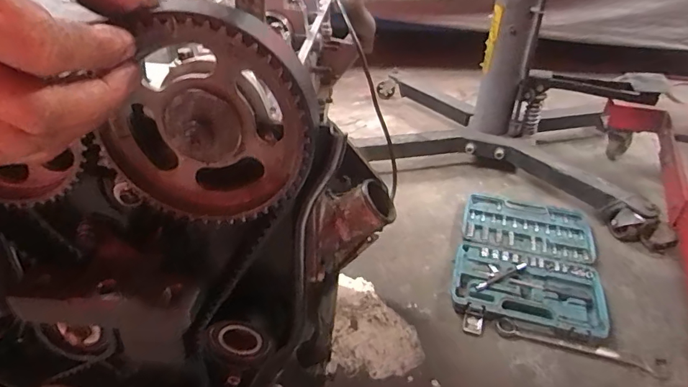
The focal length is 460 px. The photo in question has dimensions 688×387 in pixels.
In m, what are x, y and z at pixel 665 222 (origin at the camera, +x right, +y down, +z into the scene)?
(0.742, 0.068, 1.051)

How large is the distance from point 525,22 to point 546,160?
0.36 metres

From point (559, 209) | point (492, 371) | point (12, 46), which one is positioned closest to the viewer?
point (12, 46)

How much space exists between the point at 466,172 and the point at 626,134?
1.644 ft

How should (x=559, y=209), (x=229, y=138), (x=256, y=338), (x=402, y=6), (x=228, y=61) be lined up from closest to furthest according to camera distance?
1. (x=228, y=61)
2. (x=229, y=138)
3. (x=256, y=338)
4. (x=559, y=209)
5. (x=402, y=6)

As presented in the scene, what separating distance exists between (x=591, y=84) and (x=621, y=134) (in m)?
0.23

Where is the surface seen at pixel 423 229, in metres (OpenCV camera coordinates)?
(0.193, 0.087, 1.109)

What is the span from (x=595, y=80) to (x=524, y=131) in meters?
0.23

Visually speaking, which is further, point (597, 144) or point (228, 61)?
point (597, 144)

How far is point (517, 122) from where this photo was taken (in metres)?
1.32

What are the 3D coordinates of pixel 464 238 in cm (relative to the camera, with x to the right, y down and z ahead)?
(27.3, 10.2, 102.9)

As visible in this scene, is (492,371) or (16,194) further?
(492,371)

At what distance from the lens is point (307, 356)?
1.522ft

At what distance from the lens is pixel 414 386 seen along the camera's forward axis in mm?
745

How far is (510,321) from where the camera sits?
84.9 centimetres

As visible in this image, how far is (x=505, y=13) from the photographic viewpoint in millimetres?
1109

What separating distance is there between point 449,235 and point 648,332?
423mm

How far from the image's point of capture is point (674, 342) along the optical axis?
84.6 centimetres

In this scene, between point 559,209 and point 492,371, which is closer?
point 492,371

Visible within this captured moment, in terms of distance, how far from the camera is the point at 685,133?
124.3 cm

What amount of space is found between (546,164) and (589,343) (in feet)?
1.75

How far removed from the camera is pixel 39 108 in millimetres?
175

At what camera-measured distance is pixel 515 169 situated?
4.288 feet
